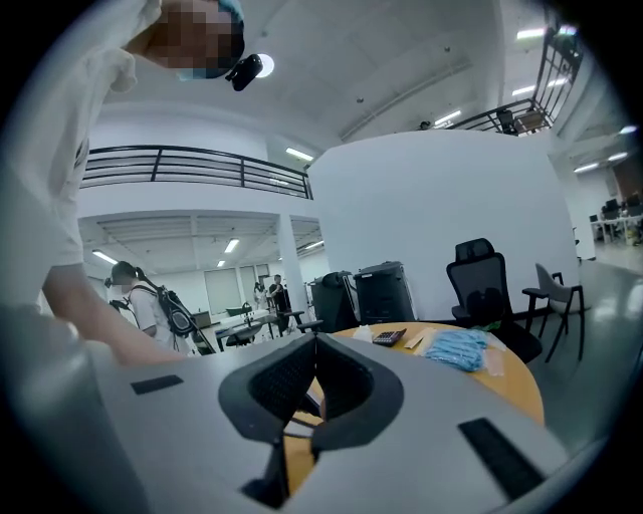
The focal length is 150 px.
Estimate depth: the spot at <186, 222>. A rough figure will do.
Answer:
204 cm
The spot at <266, 321> is how far from the spot at <186, 222>? A rough figure will do.
Answer:
214 cm
From the camera, how far is the spot at <457, 219>? A rough figure will do.
Answer:
147 cm
between the spot at <245, 255> and the spot at <266, 321> which is further from camera
Answer:
the spot at <245, 255>
Taking depth into account, what's the distance between the spot at <206, 289> and the spot at <224, 176>? A rough figure will do.
Answer:
418 cm
Of the two, the spot at <400, 272> and the spot at <206, 289>, which one is farther back?
Answer:
the spot at <206, 289>
What's the distance to the spot at <224, 176> from the camera position? A rough figure will do.
Answer:
212 cm
